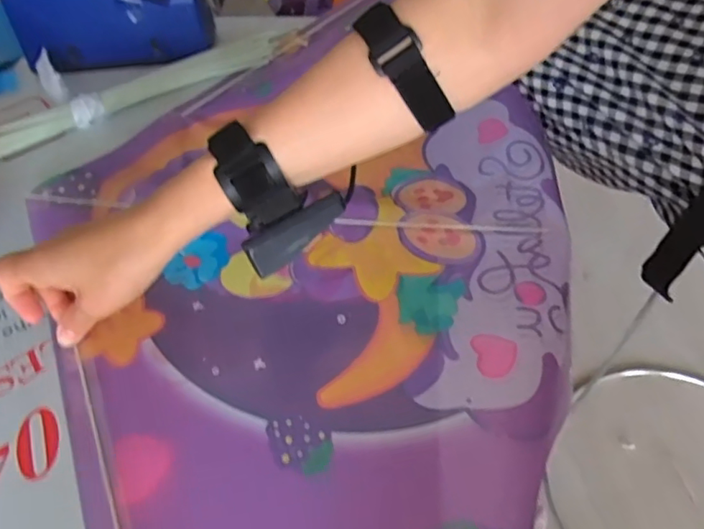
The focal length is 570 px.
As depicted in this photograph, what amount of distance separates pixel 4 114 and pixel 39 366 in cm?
32.7

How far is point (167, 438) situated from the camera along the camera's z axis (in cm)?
34.6

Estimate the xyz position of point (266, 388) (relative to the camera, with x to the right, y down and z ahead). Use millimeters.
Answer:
(-56, 80, 369)

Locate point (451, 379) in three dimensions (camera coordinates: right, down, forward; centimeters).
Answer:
(6.3, 7.3, 37.1)

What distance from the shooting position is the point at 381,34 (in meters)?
0.307

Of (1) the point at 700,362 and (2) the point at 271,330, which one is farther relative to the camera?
(1) the point at 700,362

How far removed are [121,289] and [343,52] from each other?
18.9 centimetres

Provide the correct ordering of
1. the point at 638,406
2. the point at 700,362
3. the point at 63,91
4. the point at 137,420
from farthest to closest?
the point at 700,362, the point at 638,406, the point at 63,91, the point at 137,420

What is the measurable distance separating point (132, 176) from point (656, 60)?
0.443m

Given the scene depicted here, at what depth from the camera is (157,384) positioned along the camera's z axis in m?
0.369

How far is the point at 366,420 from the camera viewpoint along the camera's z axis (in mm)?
355

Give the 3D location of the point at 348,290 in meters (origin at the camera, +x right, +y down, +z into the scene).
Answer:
(-0.003, 0.018, 0.417)

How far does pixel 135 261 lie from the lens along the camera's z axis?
32.8cm

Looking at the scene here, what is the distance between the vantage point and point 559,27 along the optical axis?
0.293 m

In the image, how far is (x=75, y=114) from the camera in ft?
1.788

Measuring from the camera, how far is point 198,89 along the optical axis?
1.921 feet

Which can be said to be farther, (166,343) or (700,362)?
(700,362)

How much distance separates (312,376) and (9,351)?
216 millimetres

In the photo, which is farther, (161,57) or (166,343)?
(161,57)

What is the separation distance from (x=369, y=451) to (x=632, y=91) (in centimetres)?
34.6

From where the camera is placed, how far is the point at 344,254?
1.431 ft

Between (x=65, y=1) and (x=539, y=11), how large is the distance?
0.478 meters

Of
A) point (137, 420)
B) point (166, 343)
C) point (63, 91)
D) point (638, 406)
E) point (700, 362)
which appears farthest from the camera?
point (700, 362)
